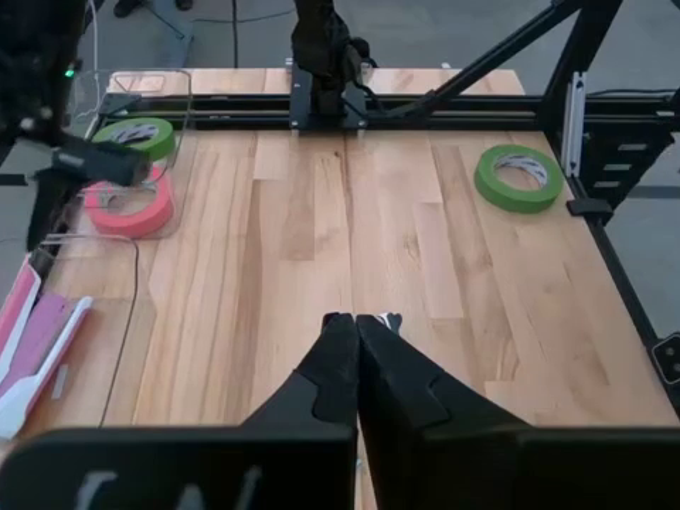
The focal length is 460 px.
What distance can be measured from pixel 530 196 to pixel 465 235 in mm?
114

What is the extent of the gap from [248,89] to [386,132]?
0.855 ft

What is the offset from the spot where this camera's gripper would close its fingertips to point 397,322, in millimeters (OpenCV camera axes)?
(60, 56, 414)

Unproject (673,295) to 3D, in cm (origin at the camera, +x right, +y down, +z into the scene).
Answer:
(111.8, 13.6, 158.7)

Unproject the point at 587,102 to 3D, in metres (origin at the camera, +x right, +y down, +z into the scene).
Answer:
(0.421, -0.260, 0.803)

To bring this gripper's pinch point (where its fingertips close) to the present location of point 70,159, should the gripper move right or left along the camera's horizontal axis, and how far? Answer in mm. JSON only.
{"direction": "left", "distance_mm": 188}

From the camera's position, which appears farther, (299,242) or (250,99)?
(250,99)

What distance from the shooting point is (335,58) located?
65.8 centimetres

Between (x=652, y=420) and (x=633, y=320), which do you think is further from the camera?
(x=633, y=320)

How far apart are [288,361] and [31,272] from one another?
0.30 metres

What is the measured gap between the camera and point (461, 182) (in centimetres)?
70.2

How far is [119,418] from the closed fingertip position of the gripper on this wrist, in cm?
44.7

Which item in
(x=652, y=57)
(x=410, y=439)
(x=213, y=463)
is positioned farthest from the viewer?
(x=652, y=57)

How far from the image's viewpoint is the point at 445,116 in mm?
774

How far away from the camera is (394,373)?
76 mm

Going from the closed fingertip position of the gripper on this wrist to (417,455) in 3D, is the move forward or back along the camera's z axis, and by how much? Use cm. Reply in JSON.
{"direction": "back", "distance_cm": 4.8}

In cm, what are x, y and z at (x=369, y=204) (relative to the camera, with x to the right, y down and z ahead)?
(4.1, -7.2, 66.5)

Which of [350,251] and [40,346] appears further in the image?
[350,251]

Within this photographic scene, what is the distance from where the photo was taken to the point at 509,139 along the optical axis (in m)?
0.77

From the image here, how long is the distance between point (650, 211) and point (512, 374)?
168.4 centimetres

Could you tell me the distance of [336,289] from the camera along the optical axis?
0.57m

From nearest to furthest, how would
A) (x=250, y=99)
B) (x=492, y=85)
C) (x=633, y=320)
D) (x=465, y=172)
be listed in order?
(x=633, y=320) < (x=465, y=172) < (x=250, y=99) < (x=492, y=85)

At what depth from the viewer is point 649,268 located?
5.432 ft

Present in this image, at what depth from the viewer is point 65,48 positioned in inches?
11.64

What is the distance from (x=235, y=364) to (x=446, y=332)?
0.25 m

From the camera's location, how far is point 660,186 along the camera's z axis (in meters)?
1.92

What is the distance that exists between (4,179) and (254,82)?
60.96 inches
